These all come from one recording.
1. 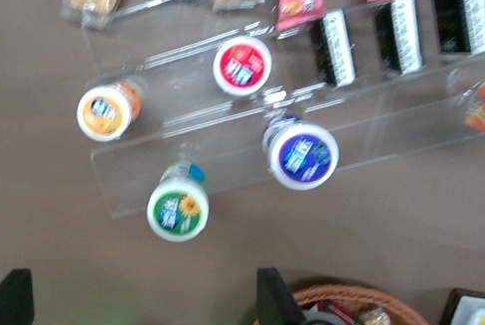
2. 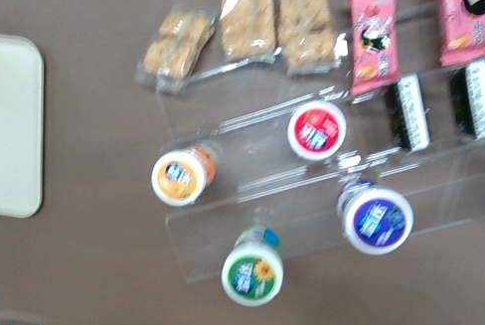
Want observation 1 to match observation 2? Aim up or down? up
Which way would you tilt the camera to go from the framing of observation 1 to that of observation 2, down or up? up
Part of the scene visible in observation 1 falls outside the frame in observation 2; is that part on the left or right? right
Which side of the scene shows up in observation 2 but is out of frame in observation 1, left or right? left
